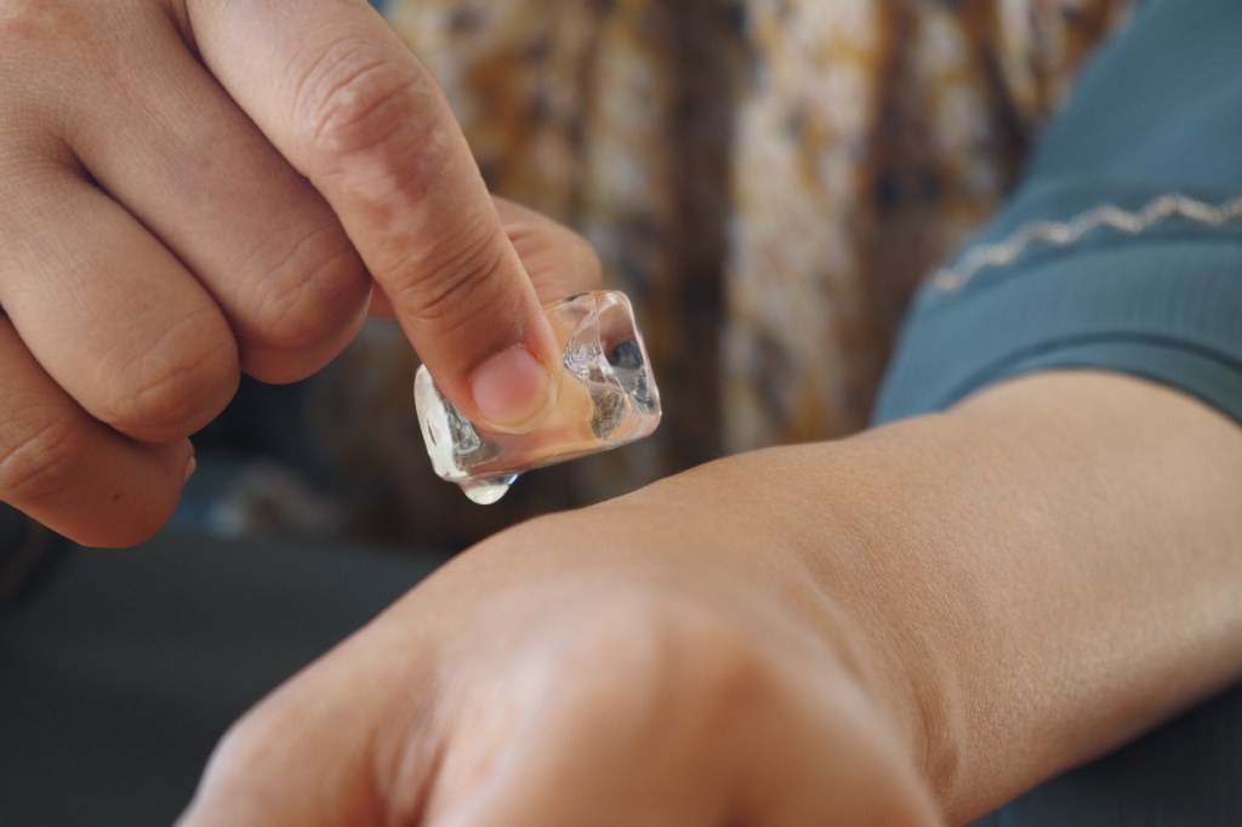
### Is the point at (x=617, y=348) at a shallower depth than the point at (x=118, y=690)?
yes

### Less than 14 cm between the lens and the ice cube at (x=580, y=408)?
no

### What is the distance between the ice cube at (x=580, y=408) and the point at (x=118, y=690), measured point to point? Use a full sentence.
The distance from the ice cube at (x=580, y=408) to the point at (x=118, y=690) is 10.6 cm.

### How far would I have to move to get from the point at (x=617, y=348) to the point at (x=69, y=307) in a straight line? Use a full sentence.
The Euclidean distance from the point at (x=617, y=348) to the point at (x=69, y=307) measures 6.5 cm.

### For this image, determine the depth of the point at (x=69, y=307). Use a full sentence.
Relative to the camera, the point at (x=69, y=307) sits at a depth of 20.5 cm.

### please estimate depth for the point at (x=545, y=243)
Use a full sentence.
The estimated depth of the point at (x=545, y=243) from the camera is 24.1 cm.

